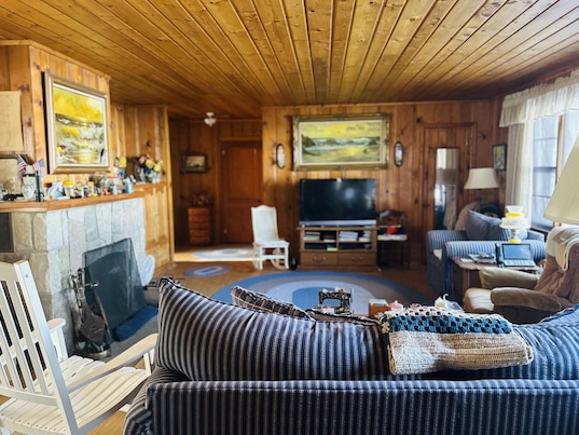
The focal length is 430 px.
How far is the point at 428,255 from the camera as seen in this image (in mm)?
4914

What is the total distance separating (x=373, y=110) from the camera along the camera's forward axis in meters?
6.01

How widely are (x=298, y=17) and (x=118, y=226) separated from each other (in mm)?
2527

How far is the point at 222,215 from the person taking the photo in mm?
8271

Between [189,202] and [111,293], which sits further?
[189,202]

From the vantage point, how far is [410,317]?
122cm

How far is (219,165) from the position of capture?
26.8 ft

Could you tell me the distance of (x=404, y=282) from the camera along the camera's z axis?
518cm

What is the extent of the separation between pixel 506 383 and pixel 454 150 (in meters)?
5.29

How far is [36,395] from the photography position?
5.06ft

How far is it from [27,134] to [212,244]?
522 centimetres

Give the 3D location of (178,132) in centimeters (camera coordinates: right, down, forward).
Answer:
(-210, -161, 813)

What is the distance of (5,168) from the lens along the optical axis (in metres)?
3.02

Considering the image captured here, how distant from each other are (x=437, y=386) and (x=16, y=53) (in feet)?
10.9

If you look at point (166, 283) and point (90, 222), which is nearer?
point (166, 283)

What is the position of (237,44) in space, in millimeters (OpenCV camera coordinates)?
(-368, -1228, 3055)

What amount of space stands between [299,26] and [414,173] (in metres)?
3.80

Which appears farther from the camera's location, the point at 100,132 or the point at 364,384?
the point at 100,132

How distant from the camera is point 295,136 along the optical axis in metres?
6.12

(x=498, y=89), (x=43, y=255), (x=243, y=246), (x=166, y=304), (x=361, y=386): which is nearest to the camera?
(x=361, y=386)

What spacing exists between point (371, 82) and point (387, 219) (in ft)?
7.13

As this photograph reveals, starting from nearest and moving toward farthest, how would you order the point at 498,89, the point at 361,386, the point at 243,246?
the point at 361,386
the point at 498,89
the point at 243,246

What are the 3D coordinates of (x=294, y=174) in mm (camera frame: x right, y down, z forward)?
(79, -630, 6264)
